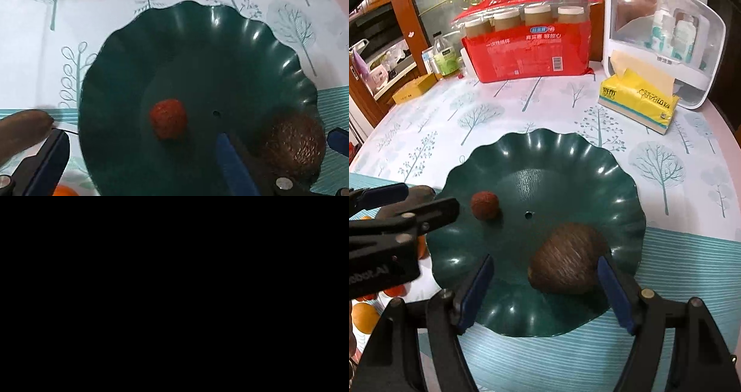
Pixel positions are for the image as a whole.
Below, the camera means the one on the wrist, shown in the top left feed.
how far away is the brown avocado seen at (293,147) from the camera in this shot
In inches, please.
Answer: 6.0
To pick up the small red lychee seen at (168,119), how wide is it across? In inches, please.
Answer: 1.1
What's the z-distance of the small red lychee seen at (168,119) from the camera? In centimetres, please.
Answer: 18.2
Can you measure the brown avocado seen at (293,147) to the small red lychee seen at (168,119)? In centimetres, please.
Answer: 10.3
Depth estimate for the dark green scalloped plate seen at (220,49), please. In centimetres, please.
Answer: 24.7
